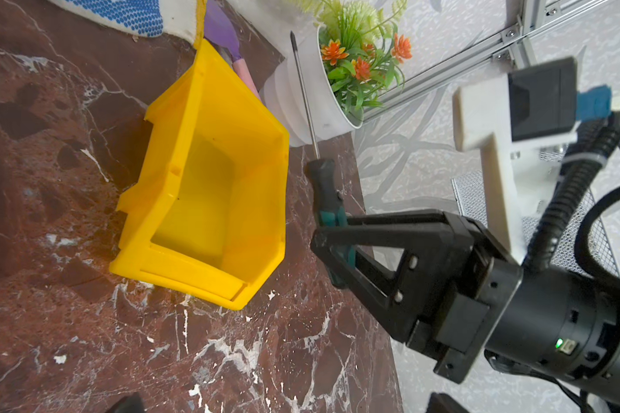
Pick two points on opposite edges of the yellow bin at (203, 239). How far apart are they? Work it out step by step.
True size ≈ 18.3 cm
Edge pixels: (182, 291), (244, 85)
Size in the image = sqrt((244 - 182)^2 + (291 - 85)^2) = 215 px
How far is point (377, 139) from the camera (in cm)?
78.3
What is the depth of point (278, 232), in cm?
27.1
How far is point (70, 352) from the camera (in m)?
0.19
